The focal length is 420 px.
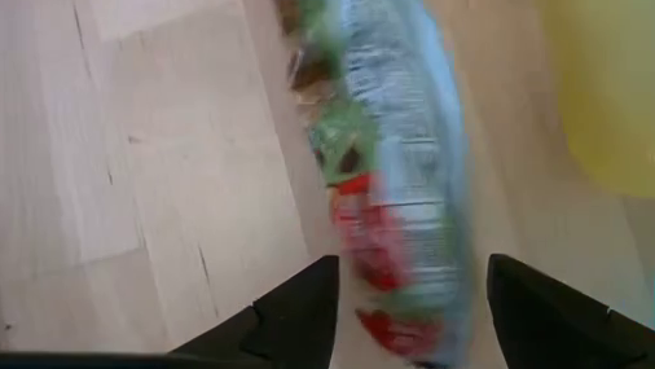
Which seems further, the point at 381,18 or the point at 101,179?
the point at 101,179

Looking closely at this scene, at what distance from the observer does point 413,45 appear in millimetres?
97

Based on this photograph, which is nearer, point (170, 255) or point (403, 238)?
point (403, 238)

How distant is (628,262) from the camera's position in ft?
0.344

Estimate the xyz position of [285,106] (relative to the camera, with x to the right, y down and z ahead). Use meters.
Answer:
(-0.011, -0.022, 0.120)

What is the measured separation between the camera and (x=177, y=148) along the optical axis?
0.399 feet

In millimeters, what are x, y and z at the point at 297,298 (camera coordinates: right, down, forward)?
(-6, 22, 79)

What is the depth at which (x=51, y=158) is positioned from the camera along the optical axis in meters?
0.124

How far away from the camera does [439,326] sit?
0.093m

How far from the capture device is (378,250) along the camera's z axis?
3.61 inches

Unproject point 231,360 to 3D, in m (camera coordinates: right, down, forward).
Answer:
(-0.013, 0.024, 0.057)

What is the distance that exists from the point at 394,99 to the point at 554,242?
0.194ft

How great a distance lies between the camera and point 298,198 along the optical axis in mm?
116

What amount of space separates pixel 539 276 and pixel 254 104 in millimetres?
86

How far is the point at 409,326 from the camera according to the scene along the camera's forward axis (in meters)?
0.093

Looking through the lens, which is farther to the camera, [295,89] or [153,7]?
[153,7]

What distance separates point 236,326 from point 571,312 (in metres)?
0.058

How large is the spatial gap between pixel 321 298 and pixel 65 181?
0.083 metres

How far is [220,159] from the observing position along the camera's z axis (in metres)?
0.120

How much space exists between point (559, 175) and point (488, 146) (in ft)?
0.069

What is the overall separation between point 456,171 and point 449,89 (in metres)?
0.020
